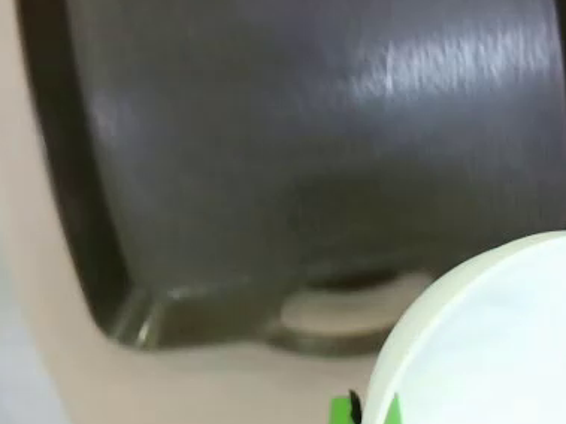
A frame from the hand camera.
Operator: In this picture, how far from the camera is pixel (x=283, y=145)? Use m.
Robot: Approximately 0.271 m.
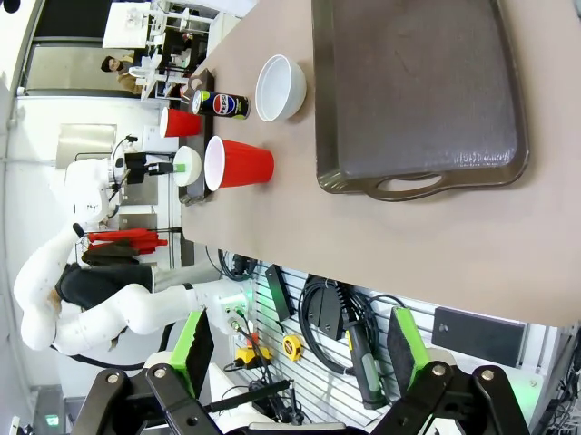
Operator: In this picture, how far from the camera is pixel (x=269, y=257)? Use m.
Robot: Approximately 0.626 m.
